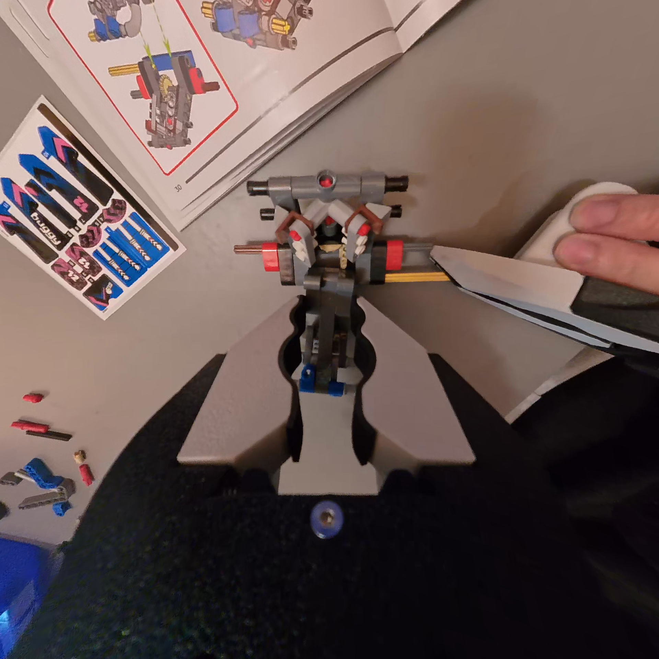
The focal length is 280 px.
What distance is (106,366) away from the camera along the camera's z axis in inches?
7.76

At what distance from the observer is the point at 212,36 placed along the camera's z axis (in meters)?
0.104

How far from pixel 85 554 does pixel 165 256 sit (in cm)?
14.9

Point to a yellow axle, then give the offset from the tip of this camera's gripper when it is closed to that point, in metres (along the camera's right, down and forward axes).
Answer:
(413, 277), offset (0.045, -0.014, -0.003)

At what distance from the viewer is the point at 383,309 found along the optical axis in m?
0.175

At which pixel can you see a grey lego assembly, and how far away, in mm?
[328,228], 131 mm

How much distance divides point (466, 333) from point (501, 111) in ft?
0.384

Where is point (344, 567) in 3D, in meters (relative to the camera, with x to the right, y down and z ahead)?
(0.002, 0.038, 0.044)

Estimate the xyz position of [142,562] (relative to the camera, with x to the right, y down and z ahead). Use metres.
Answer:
(-0.030, 0.038, 0.045)

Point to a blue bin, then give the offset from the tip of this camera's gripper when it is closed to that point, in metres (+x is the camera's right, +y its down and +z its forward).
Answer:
[21,570], offset (-0.323, 0.267, 0.137)

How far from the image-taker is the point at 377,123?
0.131 metres

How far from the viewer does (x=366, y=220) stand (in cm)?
11.8

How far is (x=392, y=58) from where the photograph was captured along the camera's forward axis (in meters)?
0.114

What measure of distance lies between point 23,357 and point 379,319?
24.9cm

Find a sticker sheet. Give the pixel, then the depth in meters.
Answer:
(78, 214), 0.151 meters

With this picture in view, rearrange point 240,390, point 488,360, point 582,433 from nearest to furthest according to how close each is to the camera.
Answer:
1. point 240,390
2. point 488,360
3. point 582,433

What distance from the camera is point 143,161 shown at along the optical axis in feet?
0.447

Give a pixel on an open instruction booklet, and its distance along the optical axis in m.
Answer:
(249,71), 0.108 m

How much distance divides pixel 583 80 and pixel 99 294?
27.5 cm

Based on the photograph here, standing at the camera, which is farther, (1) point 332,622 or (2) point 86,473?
(2) point 86,473

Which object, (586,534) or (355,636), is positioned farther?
(586,534)

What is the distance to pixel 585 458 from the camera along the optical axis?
0.221 metres
